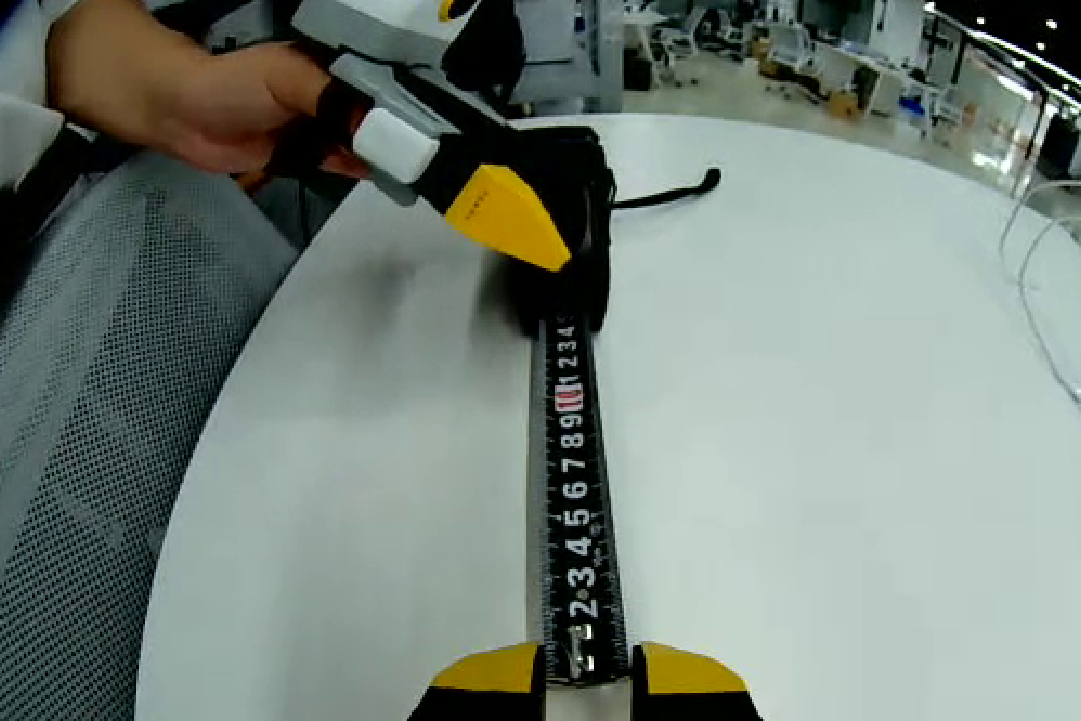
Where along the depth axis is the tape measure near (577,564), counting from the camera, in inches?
approx. 4.8 inches
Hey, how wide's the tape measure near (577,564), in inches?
approx. 0.9 inches
